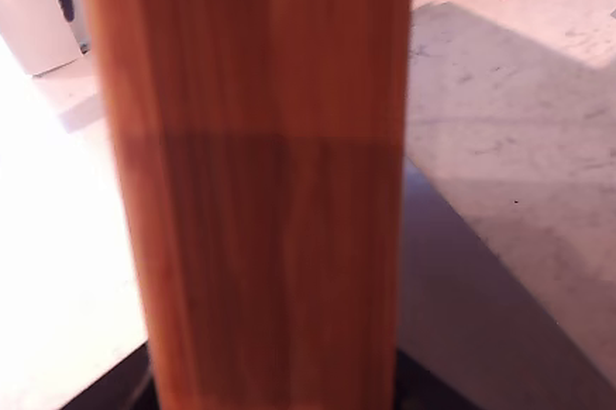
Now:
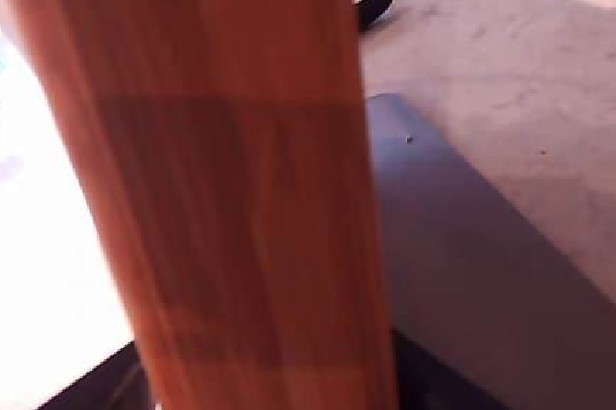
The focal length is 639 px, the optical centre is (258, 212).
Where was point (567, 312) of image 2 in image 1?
[527, 360]
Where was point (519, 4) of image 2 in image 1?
[505, 56]
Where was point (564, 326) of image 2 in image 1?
[523, 373]
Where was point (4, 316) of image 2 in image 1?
out of view
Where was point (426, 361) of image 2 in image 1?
on the gripper
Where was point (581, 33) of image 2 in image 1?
[562, 90]
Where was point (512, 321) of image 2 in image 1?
[473, 364]
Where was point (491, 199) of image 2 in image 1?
[463, 241]
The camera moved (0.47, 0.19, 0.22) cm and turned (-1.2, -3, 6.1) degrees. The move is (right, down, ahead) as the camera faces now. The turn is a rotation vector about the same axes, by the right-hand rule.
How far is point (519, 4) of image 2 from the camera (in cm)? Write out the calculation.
Same point in image 1: (505, 56)
Lens distortion: small
Without the rotation = (505, 56) rotated by (1.2, 3, -6.1) degrees = (526, 10)
Shift in x = 526 - 519 = 7 px, too small to triangulate
Depth ~ 34.6 cm
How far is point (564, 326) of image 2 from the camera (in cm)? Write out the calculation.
Same point in image 1: (523, 373)
Lens distortion: small
Without the rotation = (523, 373) rotated by (1.2, 3, -6.1) degrees = (577, 331)
Shift in x = 577 - 564 = 13 px
Pixels from centre = 577 - 258 = 319 px
Depth = (focal length * move right - pixels from centre * move ahead) / shift = (639 * 0.47 - 319 * 0.22) / 13 = (300.33 - 70.18) / 13 = 230.15 / 13 = 17.7 cm
